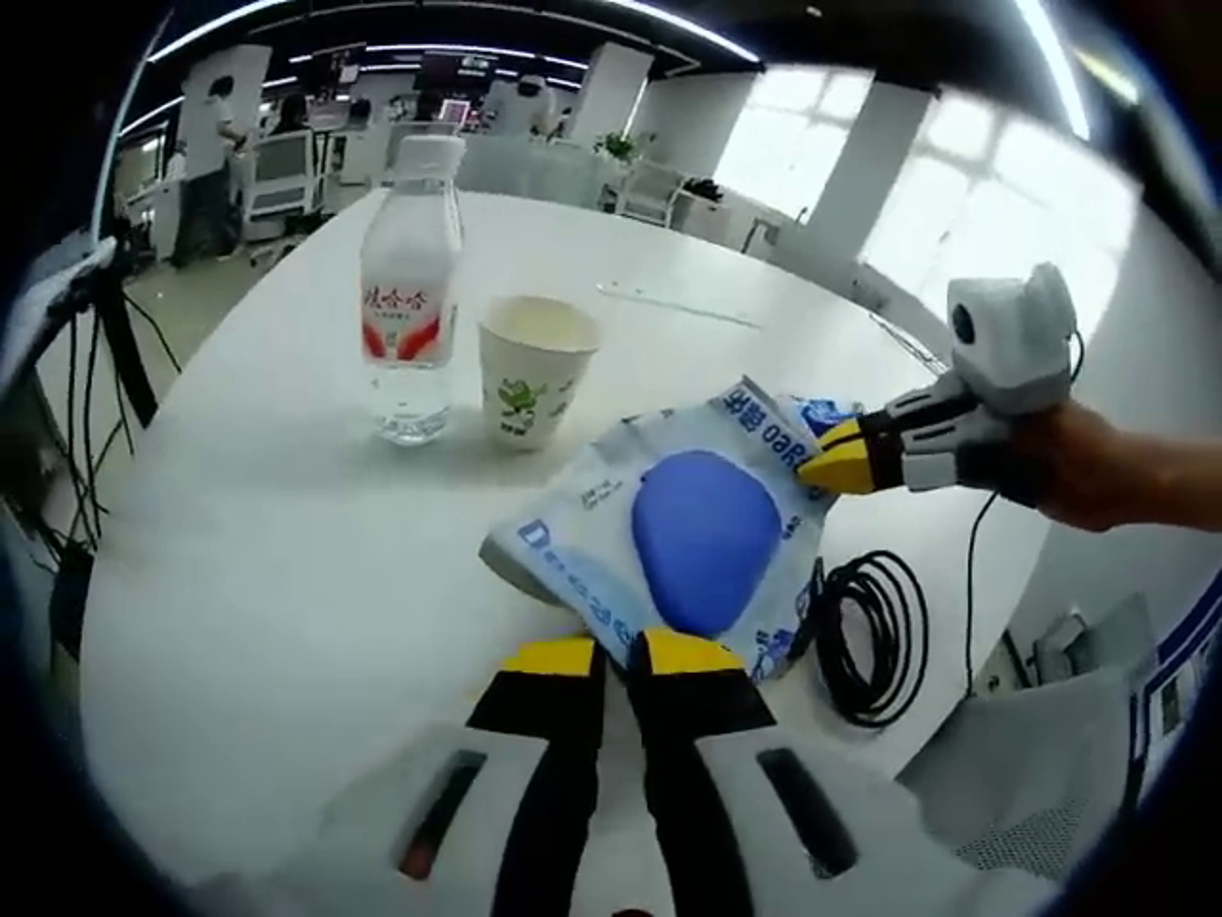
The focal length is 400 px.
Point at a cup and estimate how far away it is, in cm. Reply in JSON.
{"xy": [545, 381], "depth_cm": 21.5}
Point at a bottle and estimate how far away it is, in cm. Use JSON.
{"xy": [413, 239], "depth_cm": 14.5}
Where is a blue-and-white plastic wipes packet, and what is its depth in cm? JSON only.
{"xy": [566, 549], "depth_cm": 12.4}
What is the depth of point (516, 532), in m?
0.12
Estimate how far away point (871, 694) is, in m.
0.18
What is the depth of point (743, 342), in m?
0.52
